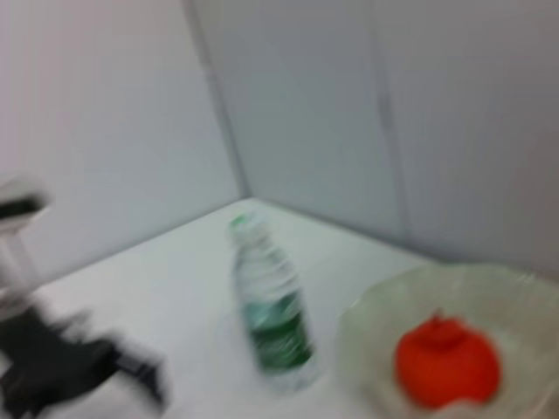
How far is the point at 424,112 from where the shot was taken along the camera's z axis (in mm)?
616

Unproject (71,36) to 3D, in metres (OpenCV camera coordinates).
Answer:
(-0.315, -0.257, 0.786)

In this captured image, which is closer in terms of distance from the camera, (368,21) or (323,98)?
(368,21)

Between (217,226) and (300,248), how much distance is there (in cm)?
19.9

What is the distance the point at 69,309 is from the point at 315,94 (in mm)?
458

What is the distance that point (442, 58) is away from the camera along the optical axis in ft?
1.857

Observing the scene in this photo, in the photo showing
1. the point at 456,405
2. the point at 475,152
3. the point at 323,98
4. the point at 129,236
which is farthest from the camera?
the point at 129,236

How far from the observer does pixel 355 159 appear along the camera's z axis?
0.743 metres

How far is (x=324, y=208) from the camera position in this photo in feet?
2.806

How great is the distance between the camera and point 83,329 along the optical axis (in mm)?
687

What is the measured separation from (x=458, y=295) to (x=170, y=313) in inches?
13.88

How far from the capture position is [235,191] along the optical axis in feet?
3.301

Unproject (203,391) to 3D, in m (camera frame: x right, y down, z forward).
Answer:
(-0.081, 0.179, 0.527)

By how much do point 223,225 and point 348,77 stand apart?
35.5cm

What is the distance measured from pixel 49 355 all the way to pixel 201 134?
0.627 m

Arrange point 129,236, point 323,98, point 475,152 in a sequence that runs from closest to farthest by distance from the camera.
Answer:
point 475,152 → point 323,98 → point 129,236

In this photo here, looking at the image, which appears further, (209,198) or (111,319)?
(209,198)

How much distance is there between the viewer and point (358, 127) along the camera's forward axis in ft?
2.334

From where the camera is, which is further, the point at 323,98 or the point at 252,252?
the point at 323,98

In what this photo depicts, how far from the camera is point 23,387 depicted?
1.145 feet

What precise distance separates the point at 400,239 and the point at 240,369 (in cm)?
31.2

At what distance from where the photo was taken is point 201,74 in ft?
3.009

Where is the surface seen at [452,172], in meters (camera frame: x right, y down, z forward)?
(0.195, -0.045, 0.622)
